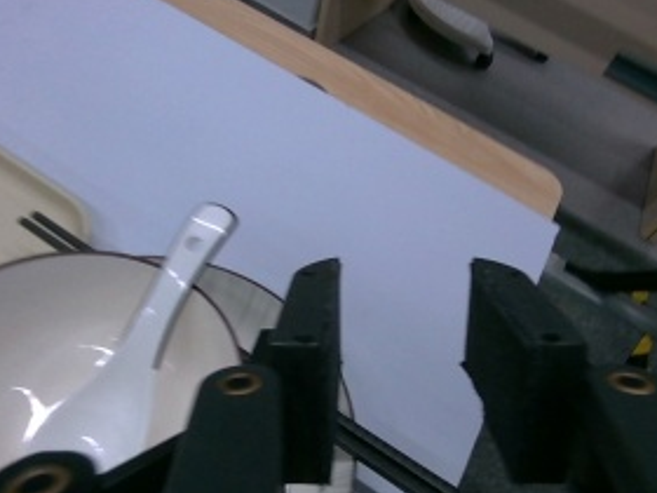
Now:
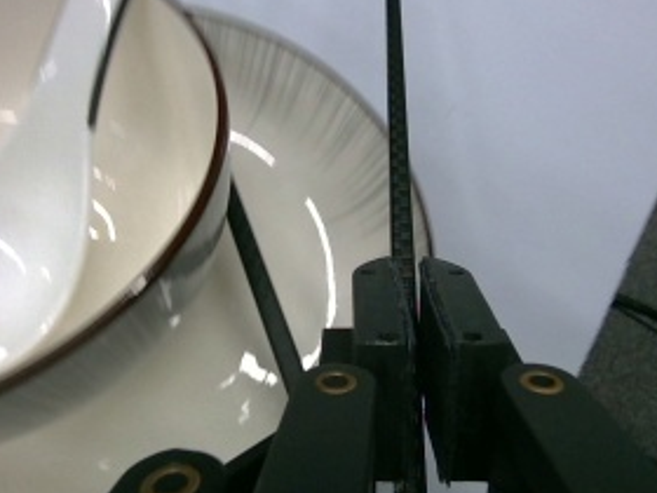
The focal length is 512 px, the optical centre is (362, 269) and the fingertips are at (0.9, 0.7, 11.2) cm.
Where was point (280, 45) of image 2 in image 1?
[256, 284]
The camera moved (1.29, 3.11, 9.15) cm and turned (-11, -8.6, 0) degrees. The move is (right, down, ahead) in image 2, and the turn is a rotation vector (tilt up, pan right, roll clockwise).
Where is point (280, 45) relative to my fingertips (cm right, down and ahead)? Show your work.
In image 1: (256, 284)
Lens distortion: small
With the camera's turn undone = (256, 284) rotated by (11, 8.6, 0) degrees = (334, 185)
Parallax in y = 185 - 45 = 140 px
Pixels from centre = 185 - 269 = -84 px
Depth = (focal length * move down - pixels from centre * move ahead) / parallax = (512 * 3.11 - (-84) * 9.15) / 140 = (1592.32 - (-768.6)) / 140 = 2360.92 / 140 = 16.9 cm
Right of the camera = (x - centre x) * depth / focal length = (280 - 362) * 16.9 / 512 = -2.7 cm
Down from the camera = (y - centre y) * depth / focal length = (45 - 269) * 16.9 / 512 = -7.4 cm
From the fingertips = (right, down, depth) - fingertips = (-2.7, -7.4, 16.9) - (0.9, 0.7, 11.2) = (-3.6, -8.1, 5.7) cm
Between the fingers? no
